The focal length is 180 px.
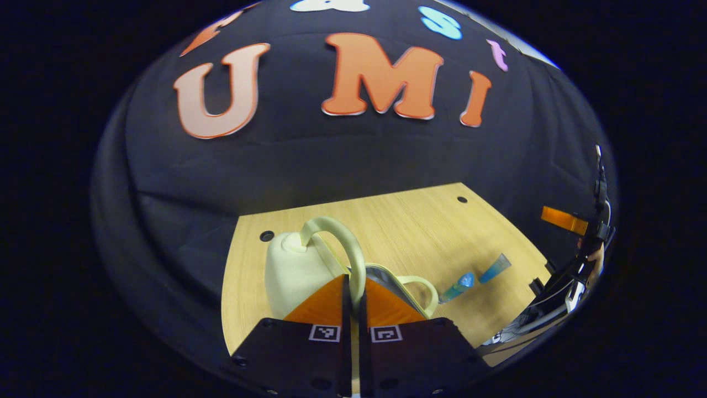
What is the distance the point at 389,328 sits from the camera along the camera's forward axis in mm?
65

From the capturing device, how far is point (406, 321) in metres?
0.07

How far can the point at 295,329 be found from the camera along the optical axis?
2.32 inches

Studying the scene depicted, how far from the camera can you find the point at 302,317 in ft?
0.24

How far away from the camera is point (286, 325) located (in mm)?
61

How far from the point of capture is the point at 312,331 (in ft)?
0.19
